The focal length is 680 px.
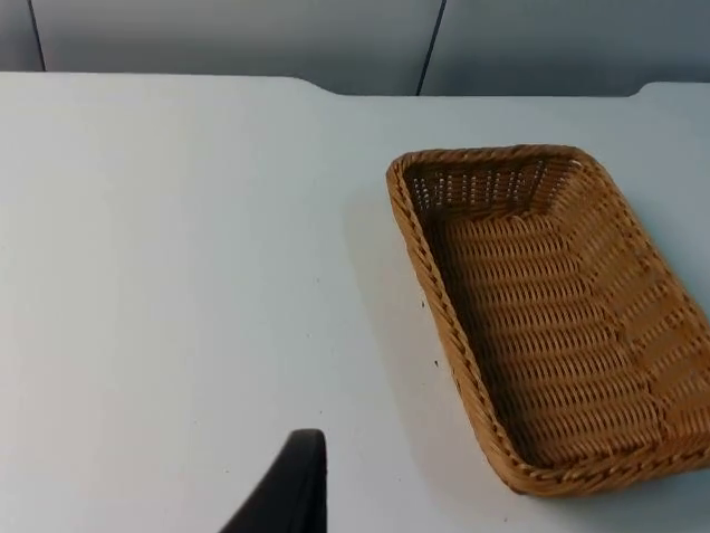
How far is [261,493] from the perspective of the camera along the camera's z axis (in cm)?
9.0

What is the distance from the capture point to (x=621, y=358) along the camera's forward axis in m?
0.532

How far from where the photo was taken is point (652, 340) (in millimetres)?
522

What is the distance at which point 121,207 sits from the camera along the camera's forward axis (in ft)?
1.866

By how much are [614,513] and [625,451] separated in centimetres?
4.3

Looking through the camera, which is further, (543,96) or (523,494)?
(543,96)

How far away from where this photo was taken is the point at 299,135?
0.663m

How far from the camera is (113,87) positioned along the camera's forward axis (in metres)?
0.665

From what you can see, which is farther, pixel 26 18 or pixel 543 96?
pixel 543 96

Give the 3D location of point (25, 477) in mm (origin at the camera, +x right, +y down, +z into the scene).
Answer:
(-199, 128, 416)

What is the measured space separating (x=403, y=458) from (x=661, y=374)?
208 millimetres

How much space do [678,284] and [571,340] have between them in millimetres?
88

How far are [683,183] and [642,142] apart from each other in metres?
0.067

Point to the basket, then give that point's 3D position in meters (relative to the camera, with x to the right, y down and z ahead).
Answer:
(430,279), at (0.053, 0.010, 0.484)

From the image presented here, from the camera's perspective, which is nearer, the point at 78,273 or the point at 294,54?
the point at 78,273

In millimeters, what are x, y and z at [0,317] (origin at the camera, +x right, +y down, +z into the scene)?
(-248, 36, 485)

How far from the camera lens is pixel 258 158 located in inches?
24.92

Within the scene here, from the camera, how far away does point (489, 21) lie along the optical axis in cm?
74.8
